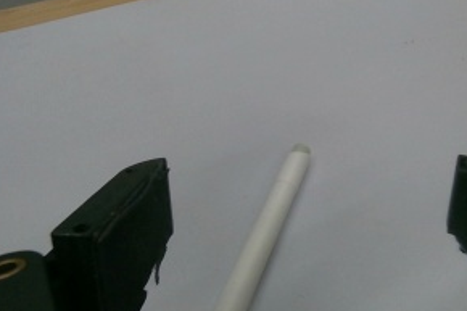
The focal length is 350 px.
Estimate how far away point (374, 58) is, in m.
0.262
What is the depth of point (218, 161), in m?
0.207
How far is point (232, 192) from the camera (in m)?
0.193
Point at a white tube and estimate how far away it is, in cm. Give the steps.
Location: (247, 271)
Endpoints: (245, 243), (269, 253)
Apparent size = √((269 − 245)² + (253 − 243)²) = 26 px
Real size ≈ 1.2 cm
Distance from the camera = focal length × real size / apparent size = 350 × 1.2 / 26 = 16.2 cm
